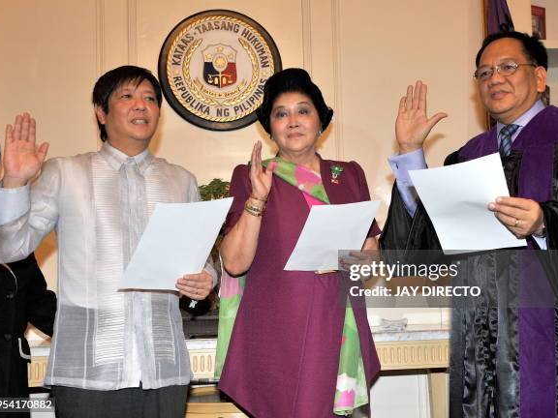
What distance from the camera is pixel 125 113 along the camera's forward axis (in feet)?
7.39

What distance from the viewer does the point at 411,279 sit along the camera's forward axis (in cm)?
359

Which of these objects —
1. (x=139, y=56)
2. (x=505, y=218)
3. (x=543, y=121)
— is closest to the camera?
(x=505, y=218)

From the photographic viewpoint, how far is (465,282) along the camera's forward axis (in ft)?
7.06

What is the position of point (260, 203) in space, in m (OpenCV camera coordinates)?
(-0.06, -0.02, 2.13)

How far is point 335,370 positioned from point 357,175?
2.14ft

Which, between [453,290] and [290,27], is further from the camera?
[290,27]

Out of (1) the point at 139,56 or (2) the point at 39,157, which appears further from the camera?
(1) the point at 139,56

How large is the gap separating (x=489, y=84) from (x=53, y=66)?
2.23m

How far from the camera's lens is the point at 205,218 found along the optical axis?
1.96 metres

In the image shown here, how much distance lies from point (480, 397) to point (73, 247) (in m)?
1.27

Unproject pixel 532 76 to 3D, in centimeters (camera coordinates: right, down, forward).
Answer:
(81, -42, 226)

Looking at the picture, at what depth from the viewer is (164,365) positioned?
2081mm

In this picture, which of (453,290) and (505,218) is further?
(453,290)

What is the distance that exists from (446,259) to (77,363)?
1.16 meters

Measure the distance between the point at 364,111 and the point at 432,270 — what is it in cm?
155

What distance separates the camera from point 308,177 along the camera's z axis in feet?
7.52

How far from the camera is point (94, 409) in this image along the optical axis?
6.54 feet

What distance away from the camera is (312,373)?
210 centimetres

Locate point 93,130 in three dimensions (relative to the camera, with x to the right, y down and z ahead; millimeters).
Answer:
(-922, -393, 3531)

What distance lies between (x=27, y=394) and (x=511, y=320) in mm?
1611

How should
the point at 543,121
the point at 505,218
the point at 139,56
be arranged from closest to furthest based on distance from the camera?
the point at 505,218
the point at 543,121
the point at 139,56

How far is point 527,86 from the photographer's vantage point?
7.31ft
